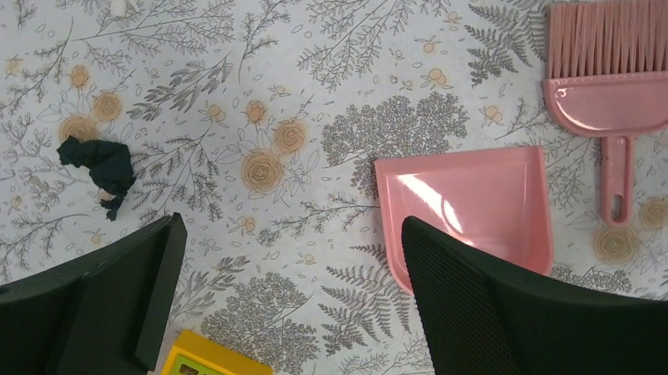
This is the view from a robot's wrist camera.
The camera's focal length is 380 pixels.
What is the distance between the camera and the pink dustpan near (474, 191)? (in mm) Looks like 342 mm.
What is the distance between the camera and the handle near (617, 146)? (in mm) Looks like 330 mm.
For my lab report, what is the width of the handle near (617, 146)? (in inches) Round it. Just about 1 in.
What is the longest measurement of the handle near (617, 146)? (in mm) That's around 80 mm.
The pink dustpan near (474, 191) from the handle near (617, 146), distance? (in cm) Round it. My estimate is 13 cm.
